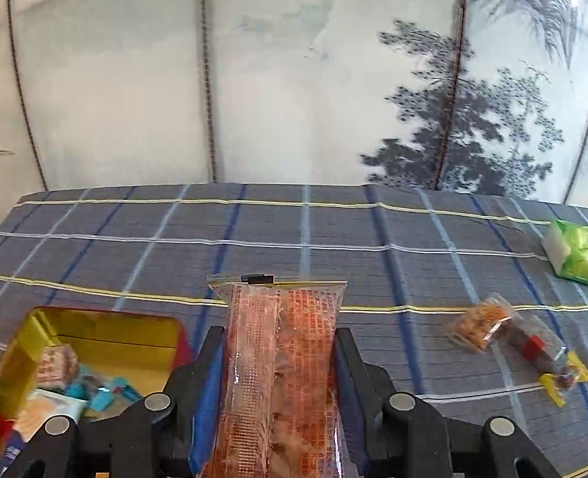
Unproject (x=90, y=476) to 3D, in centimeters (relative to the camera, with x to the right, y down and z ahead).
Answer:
(-4.6, 5.4, 5.4)

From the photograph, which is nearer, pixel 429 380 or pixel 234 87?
pixel 429 380

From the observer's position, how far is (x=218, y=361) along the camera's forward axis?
0.314ft

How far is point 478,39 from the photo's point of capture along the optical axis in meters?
0.534

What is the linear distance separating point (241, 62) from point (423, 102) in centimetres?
37.1

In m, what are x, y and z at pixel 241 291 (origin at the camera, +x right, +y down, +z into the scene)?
(-0.019, 0.019, 0.122)

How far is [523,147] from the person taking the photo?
2.250 feet

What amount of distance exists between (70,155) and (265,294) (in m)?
0.827

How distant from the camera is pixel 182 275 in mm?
394

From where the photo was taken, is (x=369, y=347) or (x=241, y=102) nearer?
(x=369, y=347)

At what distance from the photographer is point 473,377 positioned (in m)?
0.282

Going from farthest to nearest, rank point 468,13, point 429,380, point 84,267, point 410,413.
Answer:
point 468,13 > point 84,267 > point 429,380 > point 410,413

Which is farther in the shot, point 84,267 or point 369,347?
point 84,267

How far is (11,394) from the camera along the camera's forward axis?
21.8 centimetres

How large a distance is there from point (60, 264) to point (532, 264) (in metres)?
0.685

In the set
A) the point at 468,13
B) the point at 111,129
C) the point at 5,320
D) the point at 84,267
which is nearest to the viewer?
the point at 5,320

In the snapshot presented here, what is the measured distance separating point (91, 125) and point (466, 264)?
0.796 metres

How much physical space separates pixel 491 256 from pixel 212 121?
0.578 m

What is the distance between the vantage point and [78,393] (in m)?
0.231

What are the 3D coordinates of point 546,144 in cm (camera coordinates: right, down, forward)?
(64.9, -24.6, 68.2)

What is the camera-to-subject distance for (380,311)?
14.03 inches

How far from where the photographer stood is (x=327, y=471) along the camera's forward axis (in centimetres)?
8.9

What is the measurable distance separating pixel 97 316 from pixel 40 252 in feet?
0.830
